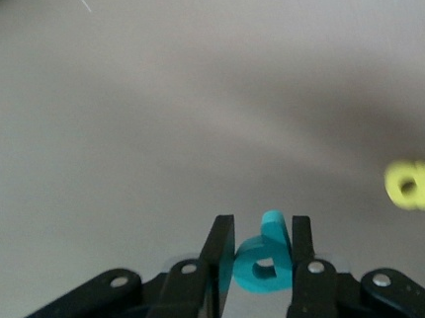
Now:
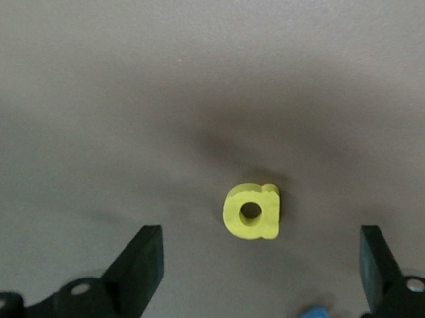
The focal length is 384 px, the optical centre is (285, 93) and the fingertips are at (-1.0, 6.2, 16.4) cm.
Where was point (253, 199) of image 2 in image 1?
[411, 176]
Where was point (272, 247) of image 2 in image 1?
[424, 216]
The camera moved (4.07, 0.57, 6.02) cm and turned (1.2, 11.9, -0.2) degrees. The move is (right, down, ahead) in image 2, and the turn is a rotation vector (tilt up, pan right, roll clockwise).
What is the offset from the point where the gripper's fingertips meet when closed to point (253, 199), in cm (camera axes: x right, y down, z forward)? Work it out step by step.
Match in image 1: (411, 176)
Lens distortion: small
Corrected for the turn = (411, 176) rotated by (-1.2, -11.9, 0.2) degrees = (327, 181)
Parallax in x = 327 - 253 = 74 px
Pixels from centre = 327 - 285 = 42 px
Depth = (focal length * move right - pixels from centre * move ahead) / parallax = (384 * 4.07 - 42 * 6.02) / 74 = (1562.88 - 252.84) / 74 = 1310.04 / 74 = 17.7 cm
Right of the camera = (x - centre x) * depth / focal length = (253 - 285) * 17.7 / 384 = -1.5 cm
Down from the camera = (y - centre y) * depth / focal length = (199 - 93) * 17.7 / 384 = 4.9 cm
Offset = (right, down, depth) - fingertips = (-1.5, 4.9, 17.7) - (-1.0, 6.2, 16.4) = (-0.5, -1.3, 1.3) cm
Would closing now pinch that exact spot? maybe
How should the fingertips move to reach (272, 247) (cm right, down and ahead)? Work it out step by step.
Match in image 1: (424, 216)
Lens distortion: small
Corrected for the turn = (424, 216) rotated by (-1.2, -11.9, 0.2) degrees = (339, 219)
Parallax in x = 339 - 272 = 67 px
Pixels from centre = 339 - 285 = 54 px
Depth = (focal length * move right - pixels from centre * move ahead) / parallax = (384 * 4.07 - 54 * 6.02) / 67 = (1562.88 - 325.08) / 67 = 1237.8 / 67 = 18.5 cm
Right of the camera = (x - centre x) * depth / focal length = (272 - 285) * 18.5 / 384 = -0.6 cm
Down from the camera = (y - centre y) * depth / focal length = (247 - 93) * 18.5 / 384 = 7.4 cm
Offset = (right, down, depth) - fingertips = (-0.6, 7.4, 18.5) - (-1.0, 6.2, 16.4) = (0.4, 1.2, 2.1) cm
Would closing now pinch that exact spot? no
